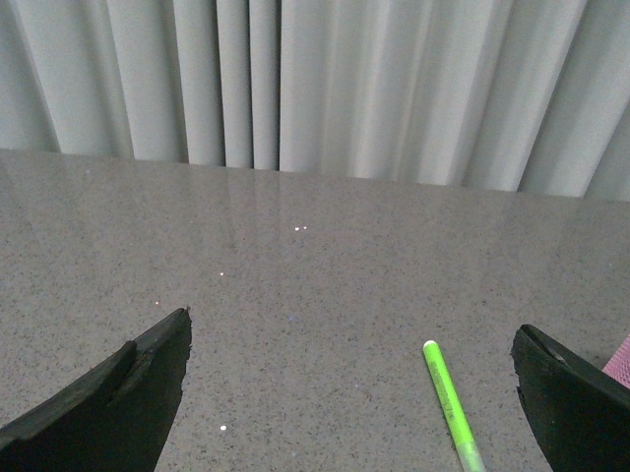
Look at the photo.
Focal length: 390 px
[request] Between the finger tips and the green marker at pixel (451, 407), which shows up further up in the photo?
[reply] the finger tips
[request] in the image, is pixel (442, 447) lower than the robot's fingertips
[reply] yes
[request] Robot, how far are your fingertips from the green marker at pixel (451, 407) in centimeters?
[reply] 26.3
